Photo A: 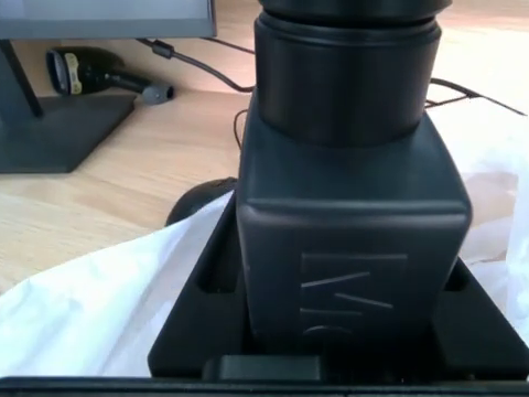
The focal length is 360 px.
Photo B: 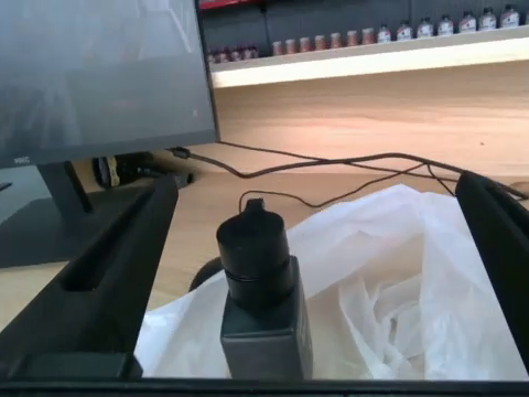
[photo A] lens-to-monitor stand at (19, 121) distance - 16.1 inches
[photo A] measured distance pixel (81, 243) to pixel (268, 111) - 9.7 inches
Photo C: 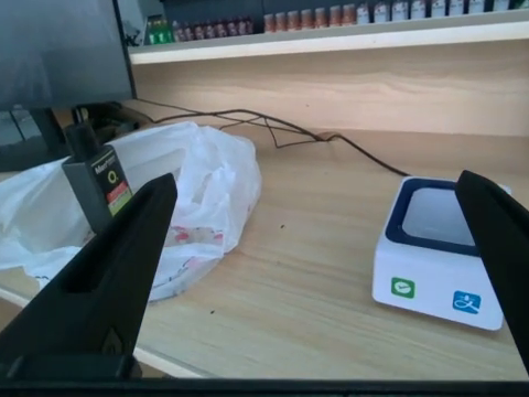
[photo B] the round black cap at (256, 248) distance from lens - 6.0 inches
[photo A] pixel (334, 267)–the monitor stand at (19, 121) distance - 18.0 inches
